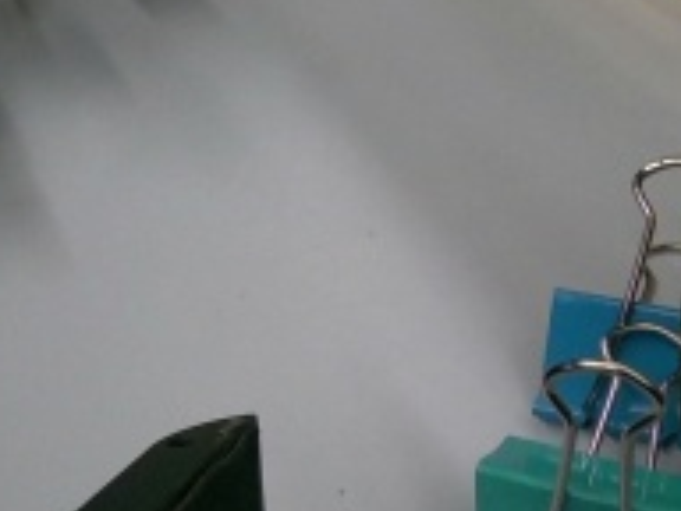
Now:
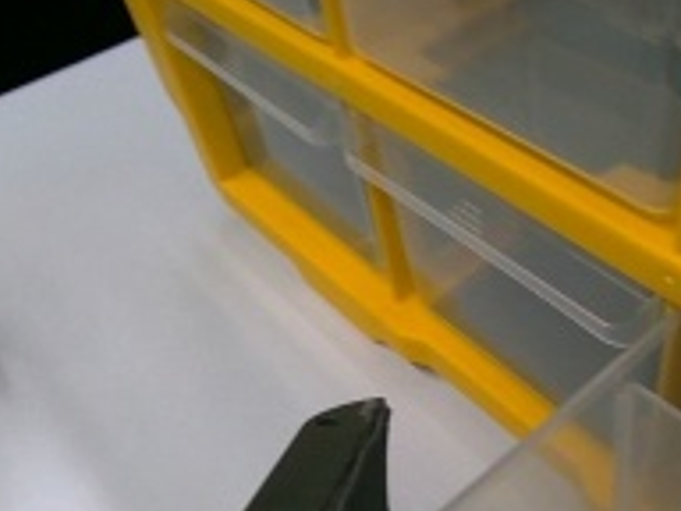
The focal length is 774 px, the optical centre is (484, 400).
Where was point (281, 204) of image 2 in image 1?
out of view
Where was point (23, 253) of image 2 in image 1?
out of view
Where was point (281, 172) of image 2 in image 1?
out of view
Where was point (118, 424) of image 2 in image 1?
[374, 79]
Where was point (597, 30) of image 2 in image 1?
out of view
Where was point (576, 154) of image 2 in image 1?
out of view
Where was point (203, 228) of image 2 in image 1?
out of view
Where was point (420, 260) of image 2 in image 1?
out of view
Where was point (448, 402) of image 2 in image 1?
out of view
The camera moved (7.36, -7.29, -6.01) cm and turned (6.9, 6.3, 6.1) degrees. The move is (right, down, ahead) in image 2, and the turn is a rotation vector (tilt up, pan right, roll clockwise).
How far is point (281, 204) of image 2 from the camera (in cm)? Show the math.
Match in image 1: out of view, so can't triangulate
Depth by eye: about 33.3 cm
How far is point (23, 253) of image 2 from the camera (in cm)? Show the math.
Match in image 1: out of view, so can't triangulate
Depth by eye: about 36.7 cm
